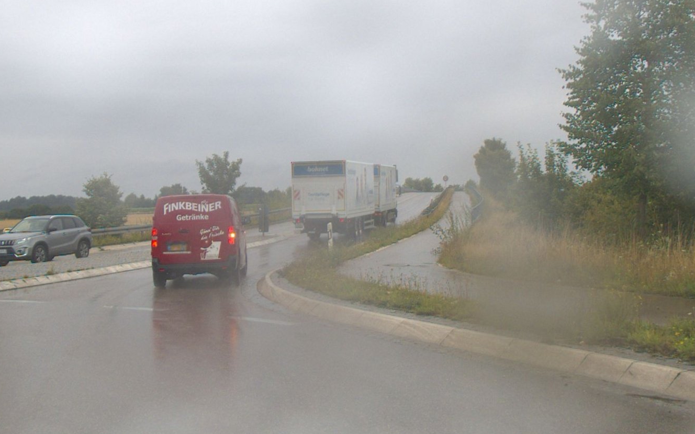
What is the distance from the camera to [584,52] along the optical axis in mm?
19204

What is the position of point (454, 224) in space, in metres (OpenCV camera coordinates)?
(3.15, 0.19, 25.06)

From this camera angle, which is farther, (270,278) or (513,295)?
(270,278)

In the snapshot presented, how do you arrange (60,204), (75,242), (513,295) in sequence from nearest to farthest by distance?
(513,295)
(60,204)
(75,242)

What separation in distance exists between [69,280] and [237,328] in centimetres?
574

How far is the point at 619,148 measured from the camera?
63.3 ft

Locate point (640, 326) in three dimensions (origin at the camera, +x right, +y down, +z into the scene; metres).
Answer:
(2.89, 1.02, 8.50)

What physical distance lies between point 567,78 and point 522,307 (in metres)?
9.84

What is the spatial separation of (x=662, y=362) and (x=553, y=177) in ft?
87.2

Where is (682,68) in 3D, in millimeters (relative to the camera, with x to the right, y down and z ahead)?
(6559, -2786, 16778)

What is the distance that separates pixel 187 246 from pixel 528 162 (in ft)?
65.9

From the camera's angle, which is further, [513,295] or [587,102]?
[587,102]

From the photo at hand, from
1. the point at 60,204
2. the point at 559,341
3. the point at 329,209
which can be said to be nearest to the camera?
the point at 559,341

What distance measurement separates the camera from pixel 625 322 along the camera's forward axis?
28.6 feet

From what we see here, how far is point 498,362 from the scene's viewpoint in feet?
27.6

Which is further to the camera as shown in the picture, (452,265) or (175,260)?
(452,265)

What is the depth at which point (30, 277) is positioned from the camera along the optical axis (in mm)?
19497

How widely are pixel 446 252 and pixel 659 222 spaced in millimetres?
5343

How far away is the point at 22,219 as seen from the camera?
2094 centimetres

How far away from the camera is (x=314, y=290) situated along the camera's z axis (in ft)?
47.7

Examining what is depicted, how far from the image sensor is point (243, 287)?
1742 cm

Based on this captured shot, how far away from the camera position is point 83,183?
160ft

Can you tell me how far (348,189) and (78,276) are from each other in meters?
18.2
